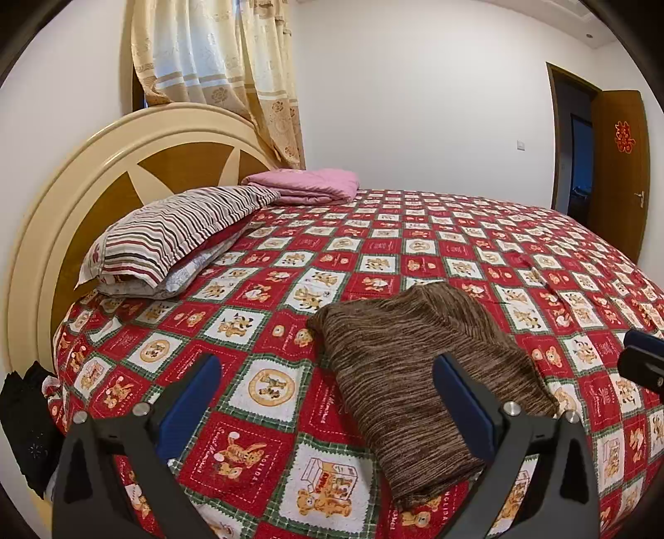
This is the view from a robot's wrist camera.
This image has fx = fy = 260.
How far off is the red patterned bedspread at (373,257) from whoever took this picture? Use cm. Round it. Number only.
55
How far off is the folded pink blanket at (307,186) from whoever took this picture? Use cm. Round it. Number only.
103
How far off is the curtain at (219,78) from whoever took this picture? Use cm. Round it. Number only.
82
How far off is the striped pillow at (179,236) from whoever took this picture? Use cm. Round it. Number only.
42
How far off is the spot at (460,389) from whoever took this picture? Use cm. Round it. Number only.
8
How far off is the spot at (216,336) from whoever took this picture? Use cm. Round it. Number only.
32
